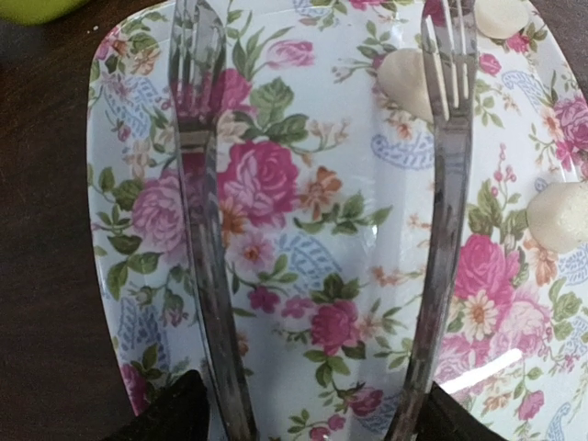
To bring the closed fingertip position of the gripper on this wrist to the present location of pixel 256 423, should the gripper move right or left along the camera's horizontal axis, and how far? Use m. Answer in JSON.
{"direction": "left", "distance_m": 0.017}

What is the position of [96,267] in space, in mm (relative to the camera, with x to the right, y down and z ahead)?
(-84, 15, 106)

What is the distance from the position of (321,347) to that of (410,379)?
0.106ft

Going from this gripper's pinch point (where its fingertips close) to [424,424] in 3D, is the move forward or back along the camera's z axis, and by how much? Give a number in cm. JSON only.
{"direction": "back", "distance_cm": 1.8}

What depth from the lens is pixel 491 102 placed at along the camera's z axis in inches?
4.27

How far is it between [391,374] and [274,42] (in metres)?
0.133

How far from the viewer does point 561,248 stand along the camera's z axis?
9.6 centimetres

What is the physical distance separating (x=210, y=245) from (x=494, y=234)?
0.103 meters

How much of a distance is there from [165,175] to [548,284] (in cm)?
15.9

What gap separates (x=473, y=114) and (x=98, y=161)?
14.4cm

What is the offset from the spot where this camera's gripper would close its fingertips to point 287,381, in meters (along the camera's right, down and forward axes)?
(-0.006, -0.002, 0.003)

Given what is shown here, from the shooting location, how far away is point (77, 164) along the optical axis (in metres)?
0.111

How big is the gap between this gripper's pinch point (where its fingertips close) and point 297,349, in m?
0.014

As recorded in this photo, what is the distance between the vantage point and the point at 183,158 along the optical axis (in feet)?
0.341

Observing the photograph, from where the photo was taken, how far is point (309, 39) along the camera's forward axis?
0.110m

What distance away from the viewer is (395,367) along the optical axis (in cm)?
9.7

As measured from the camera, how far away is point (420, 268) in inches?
3.96

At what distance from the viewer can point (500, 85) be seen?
11.0 cm

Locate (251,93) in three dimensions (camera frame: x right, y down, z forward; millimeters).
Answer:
(-19, -51, 107)

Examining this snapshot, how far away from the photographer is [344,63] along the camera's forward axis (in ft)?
0.357

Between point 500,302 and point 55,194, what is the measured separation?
19.2 centimetres

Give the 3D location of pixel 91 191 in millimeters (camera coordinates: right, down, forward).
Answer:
(-72, -13, 89)
